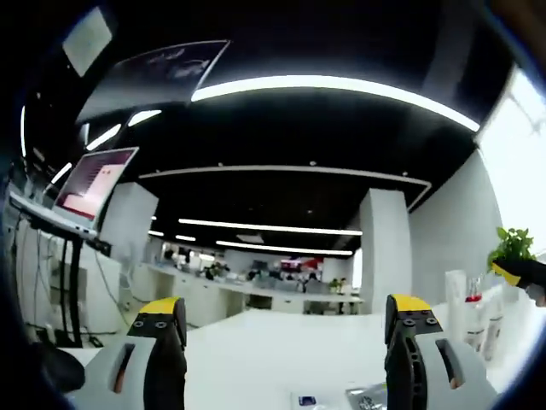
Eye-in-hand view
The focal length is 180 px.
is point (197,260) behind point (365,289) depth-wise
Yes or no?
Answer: yes
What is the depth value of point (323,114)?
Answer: 1.97 m
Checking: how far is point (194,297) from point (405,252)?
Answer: 3.33 m
